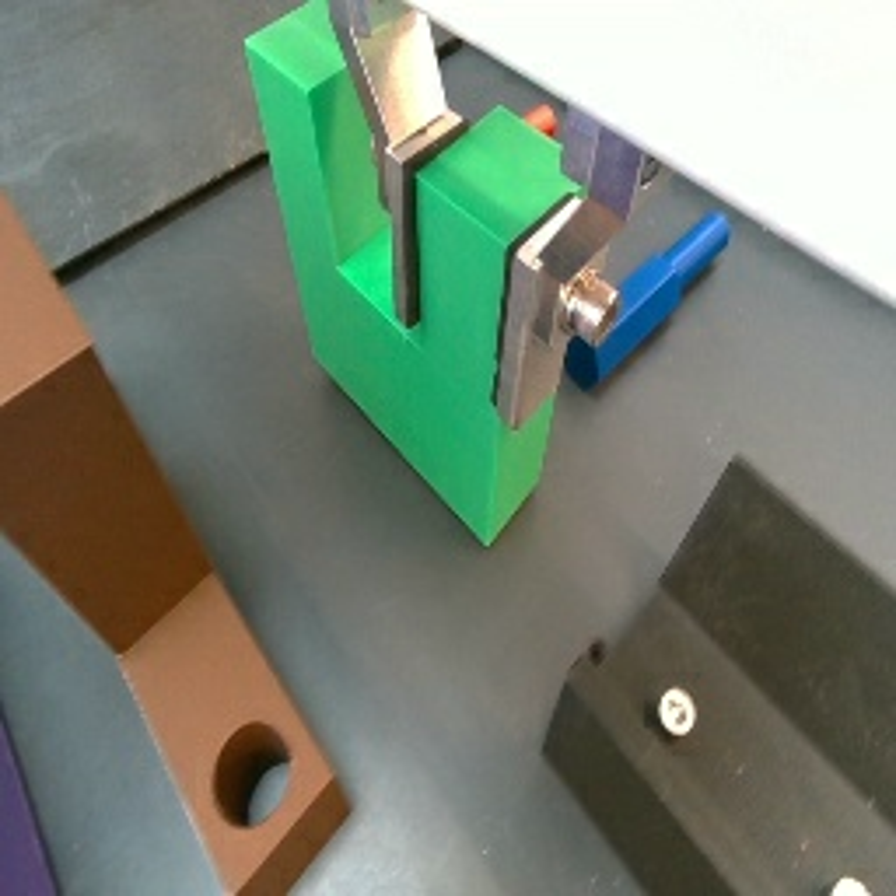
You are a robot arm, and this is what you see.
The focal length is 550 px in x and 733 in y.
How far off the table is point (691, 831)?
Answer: 0.048 meters
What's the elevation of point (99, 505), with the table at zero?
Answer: 0.071 meters
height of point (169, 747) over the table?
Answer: 0.030 meters
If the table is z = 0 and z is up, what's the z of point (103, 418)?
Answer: 0.087 meters
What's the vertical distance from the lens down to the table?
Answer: 0.173 meters
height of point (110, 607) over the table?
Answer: 0.046 meters
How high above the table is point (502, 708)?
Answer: 0.000 meters
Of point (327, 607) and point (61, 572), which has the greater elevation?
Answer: point (61, 572)
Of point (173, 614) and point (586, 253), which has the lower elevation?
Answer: point (173, 614)
